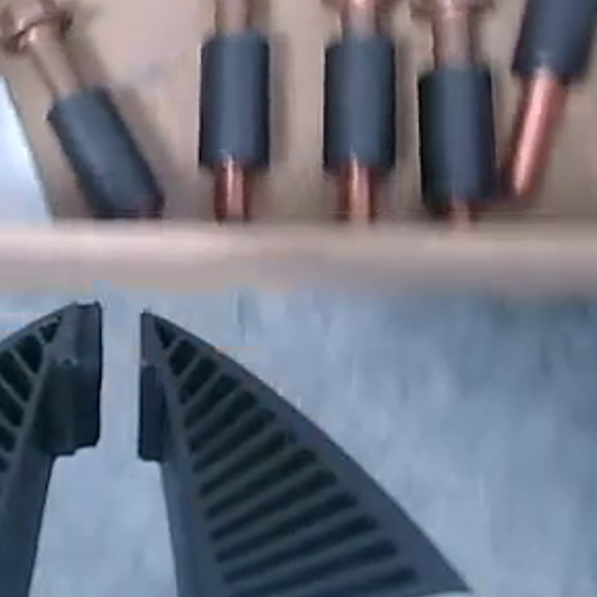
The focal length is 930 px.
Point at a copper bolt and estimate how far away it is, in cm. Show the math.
Pixel: (32, 23)
Edge pixels: (10, 5), (76, 71)
Size in pixels = sqrt((76 - 10)**2 + (71 - 5)**2) = 93 px
Real size ~ 2.4 cm
Depth = focal length * real size / size in pixels = 930 * 2.4 / 93 = 24.0 cm
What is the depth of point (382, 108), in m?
0.231
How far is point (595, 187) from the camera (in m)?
0.238
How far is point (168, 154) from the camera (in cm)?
24.5
